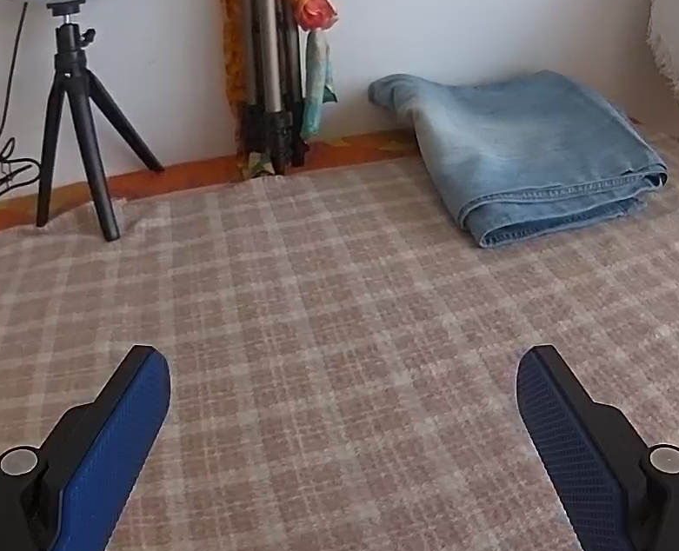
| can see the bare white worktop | 0 |
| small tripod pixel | 79,116 |
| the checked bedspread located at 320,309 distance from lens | 38.3 centimeters |
